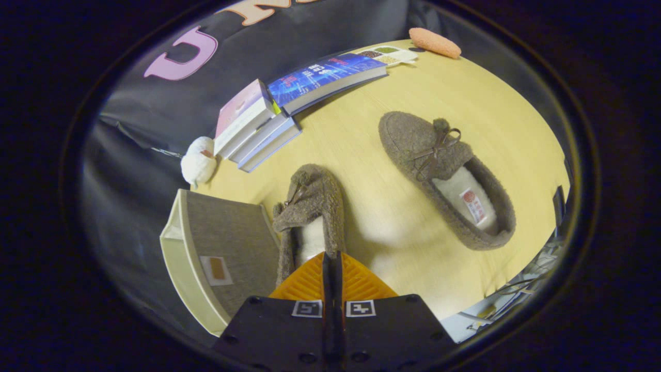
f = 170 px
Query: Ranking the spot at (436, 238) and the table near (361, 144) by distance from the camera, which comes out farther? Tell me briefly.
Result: the table near (361, 144)
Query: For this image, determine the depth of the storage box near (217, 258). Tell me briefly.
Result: Depth: 146 mm.
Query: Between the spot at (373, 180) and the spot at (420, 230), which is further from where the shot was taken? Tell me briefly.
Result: The spot at (373, 180), I'd say.
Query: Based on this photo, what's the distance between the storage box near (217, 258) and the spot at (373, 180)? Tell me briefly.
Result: Roughly 250 mm in a straight line.
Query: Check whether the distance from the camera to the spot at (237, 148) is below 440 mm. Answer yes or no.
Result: yes
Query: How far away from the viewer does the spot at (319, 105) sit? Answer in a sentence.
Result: I'd say 335 mm.
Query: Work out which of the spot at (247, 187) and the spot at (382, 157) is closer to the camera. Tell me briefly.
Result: The spot at (382, 157), it seems.
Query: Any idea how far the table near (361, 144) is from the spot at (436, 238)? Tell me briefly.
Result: About 210 mm apart.
